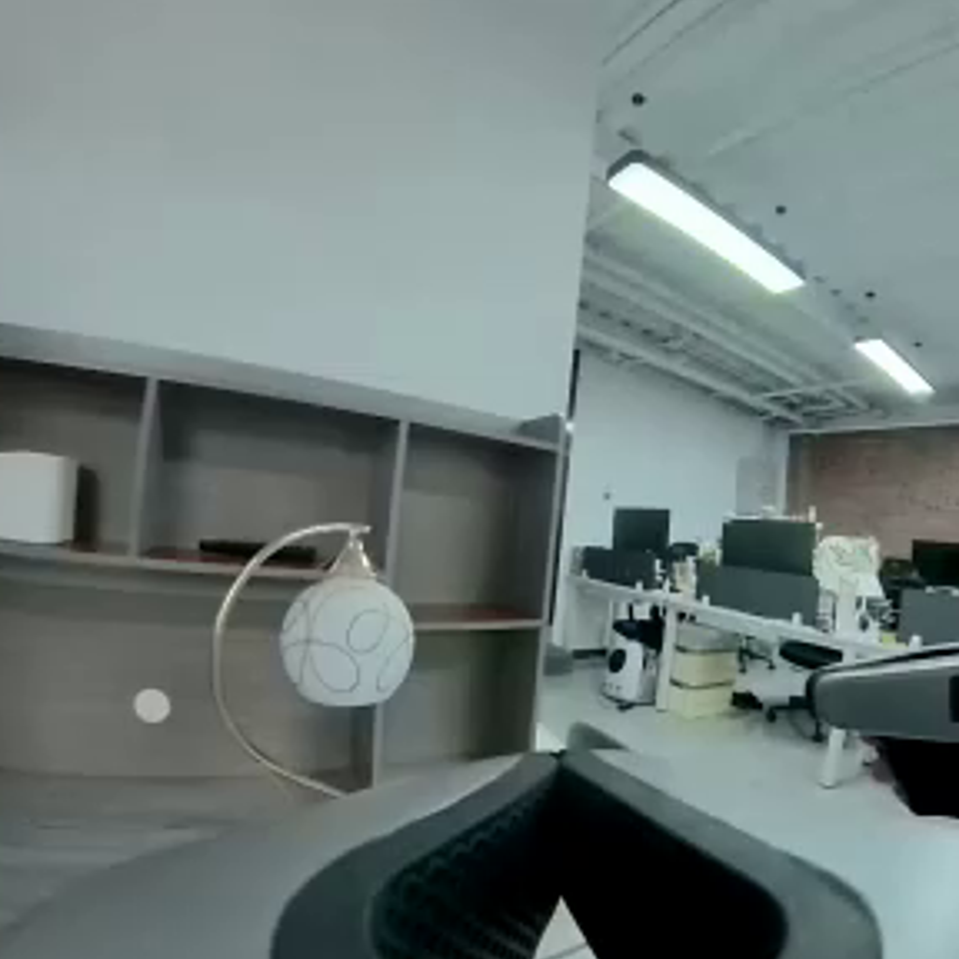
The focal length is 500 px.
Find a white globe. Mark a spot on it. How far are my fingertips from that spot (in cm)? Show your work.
Where the fingertips would meet: at (574, 748), depth ≈ 11.0 cm
White globe: at (347, 637), depth ≈ 44.8 cm
Forward = object depth − fingertip depth = 44.8 − 11.0 = 33.8 cm
Right of the fingertips ≈ -18.8 cm
Down from the fingertips ≈ 6.0 cm
Straight-line distance = √(forward² + right² + down²) = √(33.8² + (-18.8)² + 6.0²) = 39.1 cm
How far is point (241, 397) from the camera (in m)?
0.579
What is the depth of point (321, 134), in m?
0.684
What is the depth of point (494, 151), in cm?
86.4
